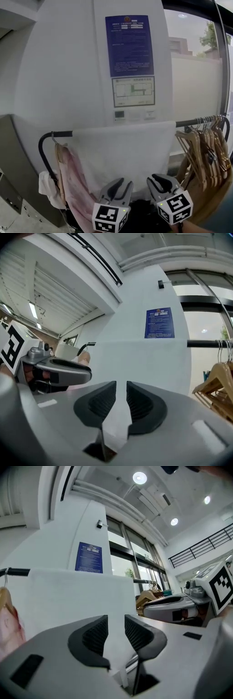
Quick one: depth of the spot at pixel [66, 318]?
Approx. 90.2 inches
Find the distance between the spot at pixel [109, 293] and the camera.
Approx. 40.9 inches
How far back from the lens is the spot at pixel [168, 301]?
Approx. 23.8 inches
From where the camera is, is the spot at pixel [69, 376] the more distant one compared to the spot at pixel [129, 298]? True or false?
False
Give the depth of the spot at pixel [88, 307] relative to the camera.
Approx. 61.1 inches
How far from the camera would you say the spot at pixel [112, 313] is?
Approx. 48.6 inches
